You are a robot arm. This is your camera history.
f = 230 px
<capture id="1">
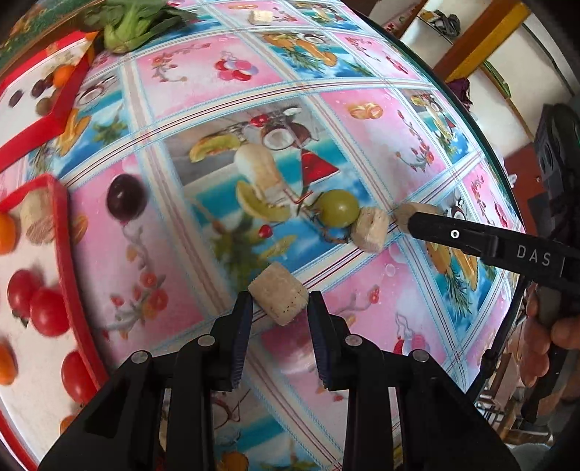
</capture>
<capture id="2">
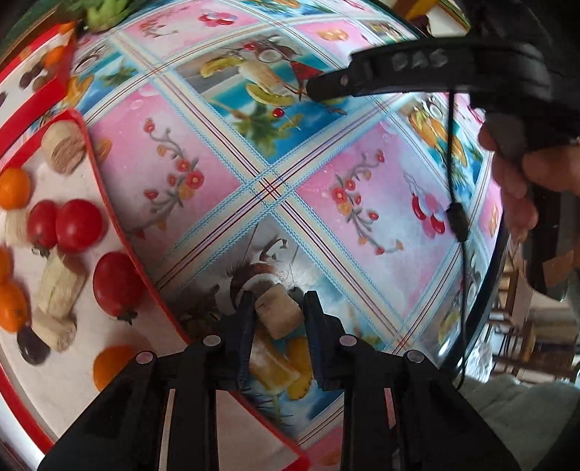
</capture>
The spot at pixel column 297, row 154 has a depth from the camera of 148 millimeters.
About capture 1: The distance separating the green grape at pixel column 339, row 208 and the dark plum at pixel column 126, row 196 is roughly 126 millimeters.
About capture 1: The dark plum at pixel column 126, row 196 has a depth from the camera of 101 millimeters.
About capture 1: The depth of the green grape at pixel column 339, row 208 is 136 millimeters.
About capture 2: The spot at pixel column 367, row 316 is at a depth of 143 millimeters.
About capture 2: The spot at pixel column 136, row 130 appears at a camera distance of 122 millimeters.
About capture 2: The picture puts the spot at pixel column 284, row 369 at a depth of 124 millimeters.
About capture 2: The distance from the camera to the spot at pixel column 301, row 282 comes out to 135 millimeters.
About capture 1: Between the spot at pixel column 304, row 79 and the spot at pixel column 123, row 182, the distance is 189 millimeters.
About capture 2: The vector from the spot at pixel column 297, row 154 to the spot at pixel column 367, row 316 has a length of 121 millimeters.
